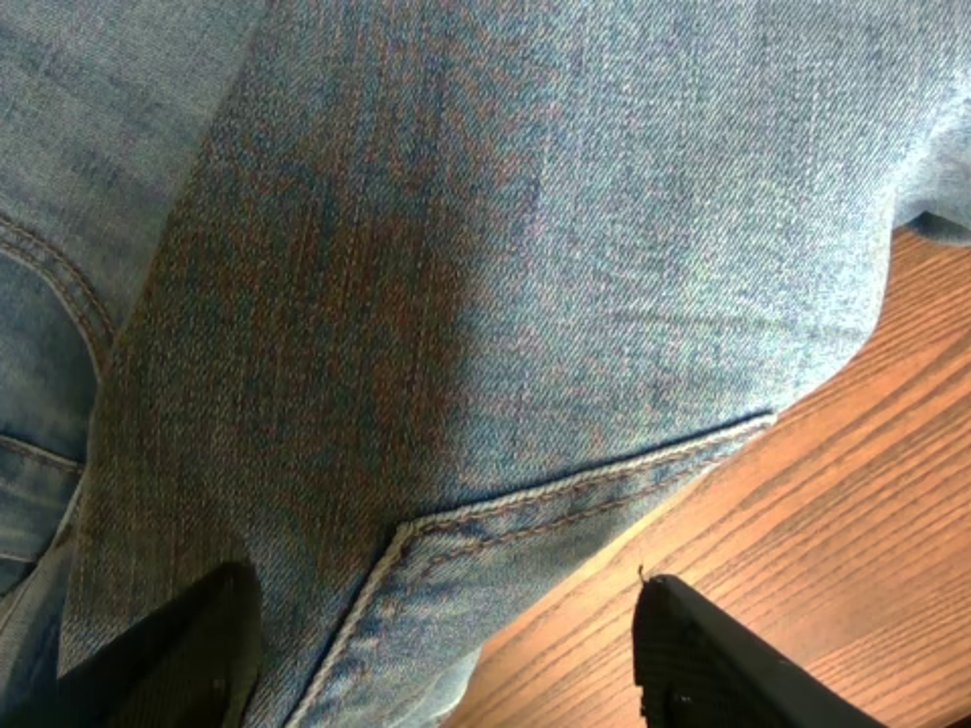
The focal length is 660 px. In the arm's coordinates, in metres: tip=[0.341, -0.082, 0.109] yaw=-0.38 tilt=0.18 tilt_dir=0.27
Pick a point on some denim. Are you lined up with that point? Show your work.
Denim: pixel (9, 118)
Going straight down, the gripper lands at: (398, 345)
Offset right in the picture: about -0.100 m
Offset up in the picture: about 0.065 m
Picture right, in the arm's axes = (cos(yaw), sin(yaw)) = (cos(-0.38), sin(-0.38)) = (0.929, -0.371)
Picture up, in the arm's axes = (-sin(yaw), cos(yaw)) = (0.371, 0.929)
Move = offset right * picture right + offset up * picture up = -0.100 * (0.929, -0.371) + 0.065 * (0.371, 0.929) = (-0.069, 0.097) m
New position = tip + move = (0.341, -0.082) + (-0.069, 0.097) = (0.272, 0.015) m
Distance to move = sqrt((-0.069)^2 + 0.097^2) = 0.119 m
Lined up (within 0.02 m)? 0.119 >= 0.02, so no
